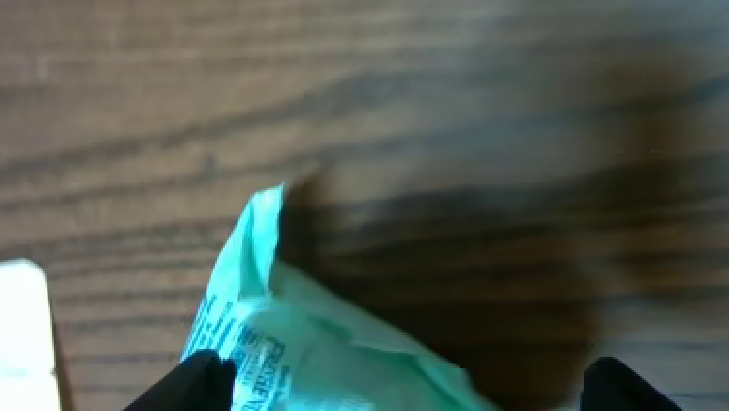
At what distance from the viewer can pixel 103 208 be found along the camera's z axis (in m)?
0.15

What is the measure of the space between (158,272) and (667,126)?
0.377 ft

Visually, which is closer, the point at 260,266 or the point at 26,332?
the point at 260,266

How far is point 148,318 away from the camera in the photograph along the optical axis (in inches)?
6.13

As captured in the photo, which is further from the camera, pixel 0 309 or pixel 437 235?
pixel 0 309

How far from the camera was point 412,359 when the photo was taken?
0.11m

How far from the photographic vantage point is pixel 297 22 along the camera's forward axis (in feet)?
0.42

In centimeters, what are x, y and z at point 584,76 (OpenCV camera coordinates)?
(4.0, -2.3, 10.8)

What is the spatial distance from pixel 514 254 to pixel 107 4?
106 millimetres

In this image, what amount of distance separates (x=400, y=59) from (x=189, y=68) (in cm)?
4.9

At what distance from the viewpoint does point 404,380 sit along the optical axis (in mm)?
107

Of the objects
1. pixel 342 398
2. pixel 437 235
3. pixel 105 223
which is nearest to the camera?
pixel 342 398

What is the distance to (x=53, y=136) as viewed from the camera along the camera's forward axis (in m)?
0.16

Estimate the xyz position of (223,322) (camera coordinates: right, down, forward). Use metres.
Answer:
(-0.023, 0.020, 0.110)

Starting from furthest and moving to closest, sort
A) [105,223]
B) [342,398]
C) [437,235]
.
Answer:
[105,223], [437,235], [342,398]

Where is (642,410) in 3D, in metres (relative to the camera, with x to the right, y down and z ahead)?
(0.032, 0.024, 0.072)

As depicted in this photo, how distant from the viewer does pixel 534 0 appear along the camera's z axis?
4.30 inches

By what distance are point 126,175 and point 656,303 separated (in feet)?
0.39

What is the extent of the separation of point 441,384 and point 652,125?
58mm

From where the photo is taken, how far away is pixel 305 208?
13.5 cm

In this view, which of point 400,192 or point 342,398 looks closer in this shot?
point 342,398

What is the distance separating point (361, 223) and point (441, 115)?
0.03 meters

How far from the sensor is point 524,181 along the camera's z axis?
116mm
